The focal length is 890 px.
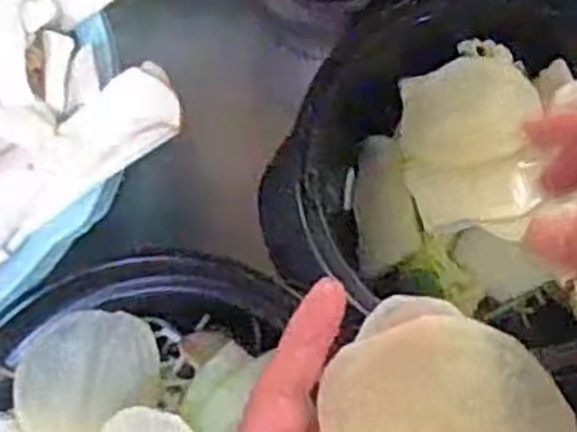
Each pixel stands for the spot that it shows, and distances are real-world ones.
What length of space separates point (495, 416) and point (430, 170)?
149 mm

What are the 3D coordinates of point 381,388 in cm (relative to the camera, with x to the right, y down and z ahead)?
(3.1, 5.6, 29.0)

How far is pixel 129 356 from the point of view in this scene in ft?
1.330

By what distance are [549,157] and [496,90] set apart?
0.094 m

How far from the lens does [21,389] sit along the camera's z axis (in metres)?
0.384

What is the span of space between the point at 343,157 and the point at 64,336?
0.148 metres

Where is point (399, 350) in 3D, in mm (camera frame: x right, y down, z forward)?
(37, 44, 292)

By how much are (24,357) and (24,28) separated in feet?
0.441

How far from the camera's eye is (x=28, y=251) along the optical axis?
1.274 ft

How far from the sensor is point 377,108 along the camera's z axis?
0.431 metres

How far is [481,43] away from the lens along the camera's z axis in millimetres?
422

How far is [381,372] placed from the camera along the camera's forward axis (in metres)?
0.292

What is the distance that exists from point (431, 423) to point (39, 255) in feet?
0.607

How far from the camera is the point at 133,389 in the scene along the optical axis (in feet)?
1.328

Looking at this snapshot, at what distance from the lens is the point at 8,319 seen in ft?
1.256

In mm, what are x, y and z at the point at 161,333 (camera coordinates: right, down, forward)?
(-55, 53, 424)

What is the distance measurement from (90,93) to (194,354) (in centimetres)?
12.5

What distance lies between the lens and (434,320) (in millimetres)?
293
